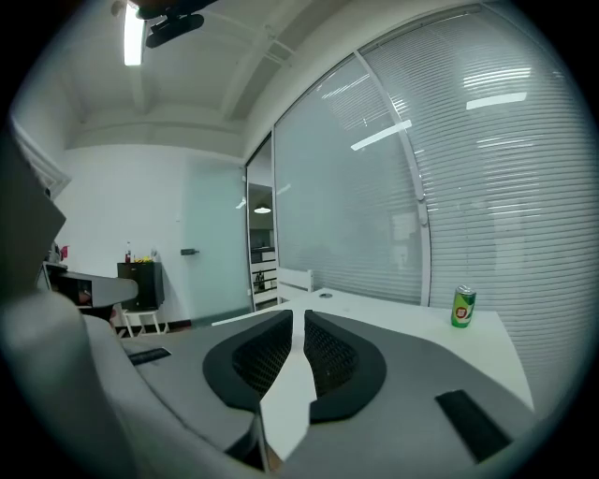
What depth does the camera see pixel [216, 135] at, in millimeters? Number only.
1788
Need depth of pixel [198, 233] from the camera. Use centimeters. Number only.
155.6
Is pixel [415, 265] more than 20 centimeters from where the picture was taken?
Yes.
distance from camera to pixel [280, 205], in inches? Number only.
47.5
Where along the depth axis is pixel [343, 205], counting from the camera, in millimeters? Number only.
725
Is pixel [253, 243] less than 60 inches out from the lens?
No.
